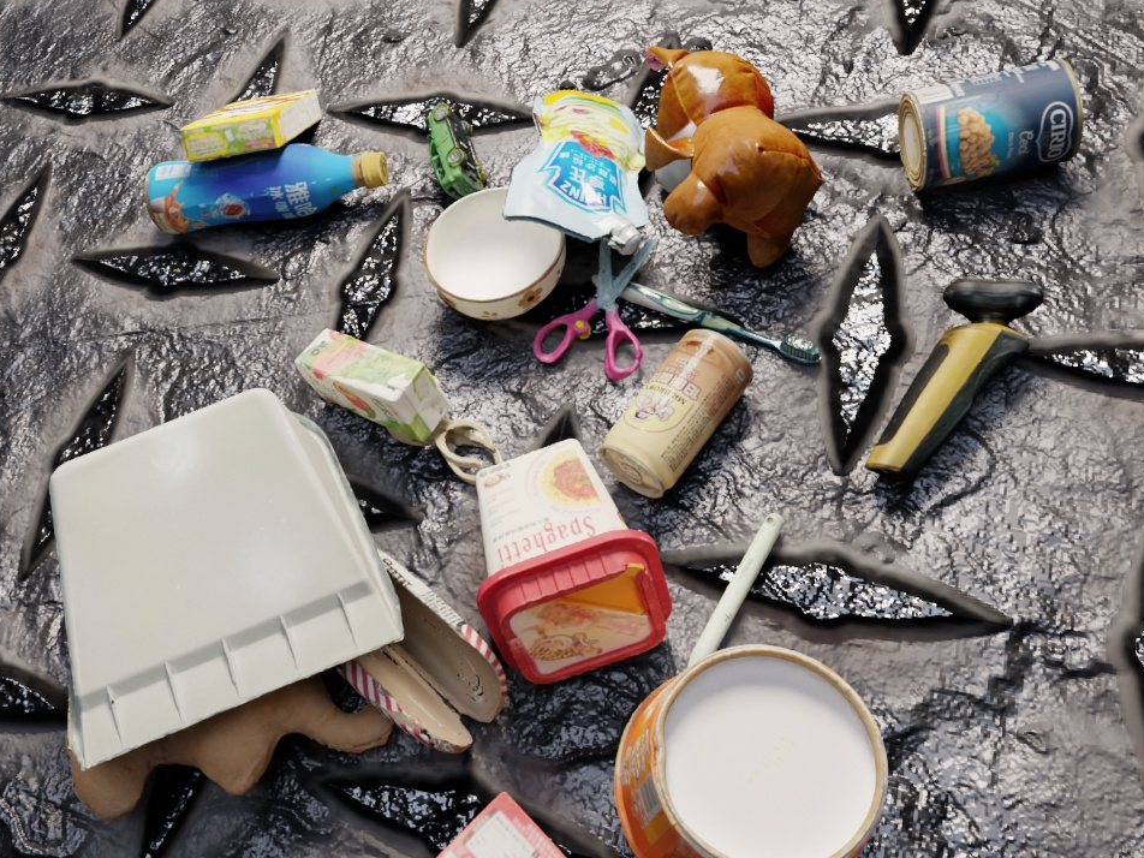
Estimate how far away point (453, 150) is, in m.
0.95
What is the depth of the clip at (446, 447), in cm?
83.4
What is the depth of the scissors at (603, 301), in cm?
85.5
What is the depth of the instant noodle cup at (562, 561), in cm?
72.8
